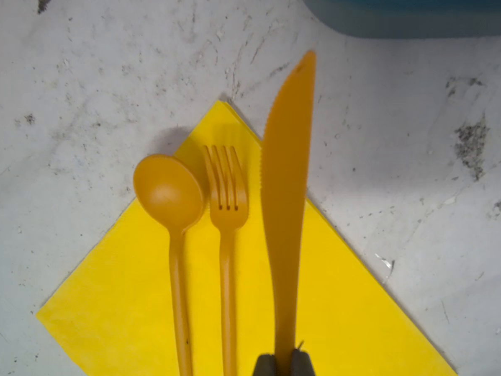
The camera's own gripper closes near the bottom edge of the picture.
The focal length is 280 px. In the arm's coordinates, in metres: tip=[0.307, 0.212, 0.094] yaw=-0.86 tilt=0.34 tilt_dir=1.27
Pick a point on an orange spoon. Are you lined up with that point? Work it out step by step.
Orange spoon: pixel (168, 189)
Where the gripper would land: (300, 274)
Offset right in the image ≈ -0.071 m
Offset up in the image ≈ 0.046 m
Image right, in the arm's axes = (cos(yaw), sin(yaw)) = (cos(-0.86), sin(-0.86)) = (0.652, -0.758)
Image up, in the arm's axes = (-sin(yaw), cos(yaw)) = (0.758, 0.652)
Move = offset right · image right + offset up · image up = -0.071 · (0.652, -0.758) + 0.046 · (0.758, 0.652) = (-0.011, 0.084) m
Goal = tip + move = (0.307, 0.212) + (-0.011, 0.084) = (0.296, 0.296) m
Distance to move = √((-0.011)² + 0.084²) = 0.085 m
Lined up (within 0.02 m)? 0.085 ≥ 0.02, so no
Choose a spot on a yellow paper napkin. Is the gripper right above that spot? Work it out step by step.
Yellow paper napkin: pixel (353, 311)
Where the gripper would land: (300, 274)
Offset right in the image ≈ 0.032 m
Offset up in the image ≈ -0.021 m
Image right, in the arm's axes = (cos(yaw), sin(yaw)) = (cos(-0.86), sin(-0.86)) = (0.652, -0.758)
Image up, in the arm's axes = (-sin(yaw), cos(yaw)) = (0.758, 0.652)
Move = offset right · image right + offset up · image up = 0.032 · (0.652, -0.758) + (-0.021) · (0.758, 0.652) = (0.005, -0.038) m
Goal = tip + move = (0.307, 0.212) + (0.005, -0.038) = (0.312, 0.174) m
Distance to move = √(0.005² + (-0.038)²) = 0.038 m
Lined up (within 0.02 m)? 0.038 ≥ 0.02, so no
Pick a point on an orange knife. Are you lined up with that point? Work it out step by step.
Orange knife: pixel (288, 206)
Where the gripper would land: (300, 274)
Offset right in the image ≈ 0.004 m
Offset up in the image ≈ 0.052 m
Image right, in the arm's axes = (cos(yaw), sin(yaw)) = (cos(-0.86), sin(-0.86)) = (0.652, -0.758)
Image up, in the arm's axes = (-sin(yaw), cos(yaw)) = (0.758, 0.652)
Move = offset right · image right + offset up · image up = 0.004 · (0.652, -0.758) + 0.052 · (0.758, 0.652) = (0.042, 0.031) m
Goal = tip + move = (0.307, 0.212) + (0.042, 0.031) = (0.349, 0.243) m
Distance to move = √(0.042² + 0.031²) = 0.052 m
Lined up (within 0.02 m)? 0.052 ≥ 0.02, so no
